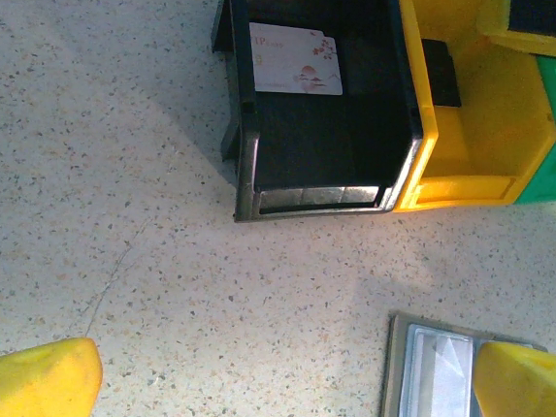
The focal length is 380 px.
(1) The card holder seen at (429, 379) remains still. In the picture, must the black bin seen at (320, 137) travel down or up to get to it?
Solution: down
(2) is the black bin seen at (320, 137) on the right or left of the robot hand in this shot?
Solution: right
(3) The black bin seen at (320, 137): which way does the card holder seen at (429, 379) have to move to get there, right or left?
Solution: left
